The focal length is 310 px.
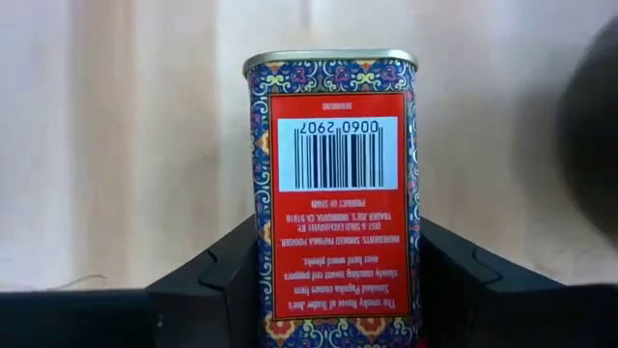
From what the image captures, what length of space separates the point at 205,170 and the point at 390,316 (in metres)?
0.107

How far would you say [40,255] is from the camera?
0.152 metres

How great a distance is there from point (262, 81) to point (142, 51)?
111 millimetres

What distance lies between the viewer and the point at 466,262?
0.067 m

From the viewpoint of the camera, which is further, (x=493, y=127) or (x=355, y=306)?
(x=493, y=127)

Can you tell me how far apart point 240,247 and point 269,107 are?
1.36 inches

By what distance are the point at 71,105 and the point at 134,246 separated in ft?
0.255

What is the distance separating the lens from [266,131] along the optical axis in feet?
0.253

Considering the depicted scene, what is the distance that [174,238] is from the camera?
14.8 centimetres

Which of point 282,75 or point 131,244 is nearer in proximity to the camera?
point 282,75

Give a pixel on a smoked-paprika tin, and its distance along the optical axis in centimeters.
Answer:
[332, 193], 7.6 centimeters

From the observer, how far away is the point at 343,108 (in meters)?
0.076

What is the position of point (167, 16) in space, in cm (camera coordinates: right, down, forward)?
(-6.9, -7.7, 15.5)

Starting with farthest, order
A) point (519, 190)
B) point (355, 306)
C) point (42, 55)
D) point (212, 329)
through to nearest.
point (42, 55) → point (519, 190) → point (355, 306) → point (212, 329)

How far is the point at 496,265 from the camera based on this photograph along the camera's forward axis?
6.6 centimetres

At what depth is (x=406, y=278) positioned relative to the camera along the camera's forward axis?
0.248 ft

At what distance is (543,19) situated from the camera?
14.2cm

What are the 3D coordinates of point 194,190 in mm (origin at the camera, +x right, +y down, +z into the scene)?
(-53, 9, 148)
